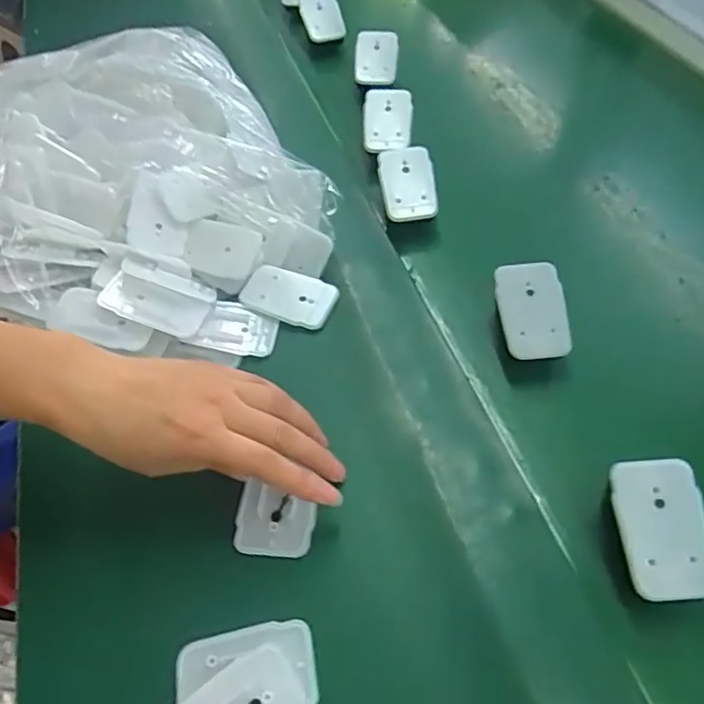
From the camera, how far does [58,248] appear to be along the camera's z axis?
43.6 centimetres

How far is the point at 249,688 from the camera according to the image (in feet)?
0.963

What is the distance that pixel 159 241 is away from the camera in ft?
1.490

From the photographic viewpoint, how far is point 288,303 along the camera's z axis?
446mm

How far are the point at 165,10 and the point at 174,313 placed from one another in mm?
717

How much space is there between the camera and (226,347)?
0.427 m

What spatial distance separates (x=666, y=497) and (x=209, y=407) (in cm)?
24.7

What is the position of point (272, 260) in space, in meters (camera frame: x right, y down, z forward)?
(-0.063, -0.074, 0.475)

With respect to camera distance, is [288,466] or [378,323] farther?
[378,323]

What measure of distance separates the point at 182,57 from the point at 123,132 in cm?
10.4

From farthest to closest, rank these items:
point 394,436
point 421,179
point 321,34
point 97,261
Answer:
point 321,34 → point 421,179 → point 97,261 → point 394,436

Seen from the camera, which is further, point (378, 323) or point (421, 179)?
point (421, 179)

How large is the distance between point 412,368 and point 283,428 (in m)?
0.117

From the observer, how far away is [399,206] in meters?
0.485

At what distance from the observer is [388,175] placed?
50.8 cm

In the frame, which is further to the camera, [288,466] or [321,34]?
[321,34]

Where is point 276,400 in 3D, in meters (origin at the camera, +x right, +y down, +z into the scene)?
(-0.044, 0.029, 0.347)

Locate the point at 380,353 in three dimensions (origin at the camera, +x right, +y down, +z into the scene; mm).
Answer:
(21, 1, 430)

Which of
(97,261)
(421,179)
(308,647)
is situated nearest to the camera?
(308,647)

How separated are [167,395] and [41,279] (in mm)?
182

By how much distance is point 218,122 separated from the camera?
0.480 meters

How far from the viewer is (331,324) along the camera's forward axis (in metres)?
0.443

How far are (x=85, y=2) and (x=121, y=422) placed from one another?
3.106ft
